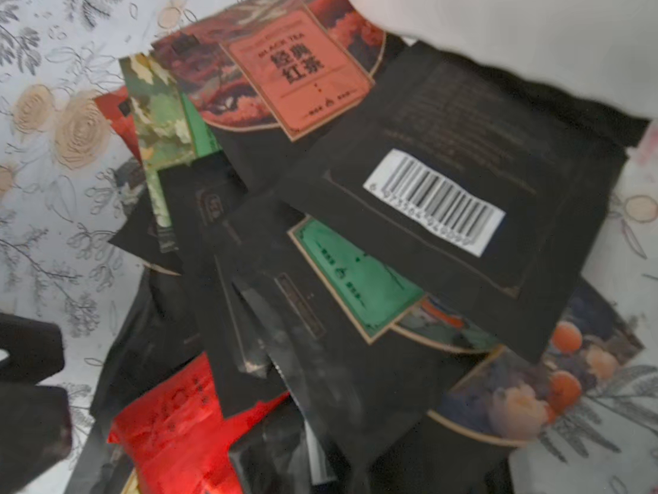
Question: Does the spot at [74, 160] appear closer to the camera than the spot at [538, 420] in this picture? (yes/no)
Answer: no

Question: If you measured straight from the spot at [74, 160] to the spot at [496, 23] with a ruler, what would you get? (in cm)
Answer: approx. 18.9 cm

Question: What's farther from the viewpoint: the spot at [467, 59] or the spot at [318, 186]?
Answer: the spot at [467, 59]

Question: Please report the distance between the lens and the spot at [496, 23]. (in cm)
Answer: approx. 11.4 cm

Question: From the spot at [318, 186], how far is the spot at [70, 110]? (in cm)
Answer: approx. 16.1 cm

